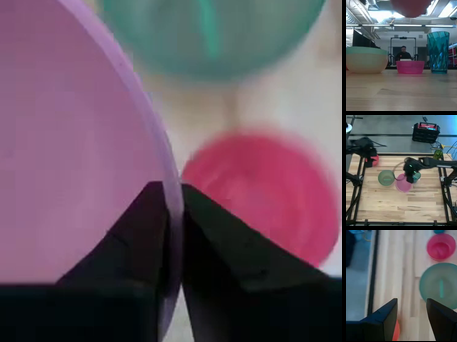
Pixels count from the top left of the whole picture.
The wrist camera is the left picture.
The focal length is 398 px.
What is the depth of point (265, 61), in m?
0.29
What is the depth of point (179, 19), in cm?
37.6
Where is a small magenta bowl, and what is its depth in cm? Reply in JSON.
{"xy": [261, 196], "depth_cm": 32.1}
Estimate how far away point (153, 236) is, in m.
0.07
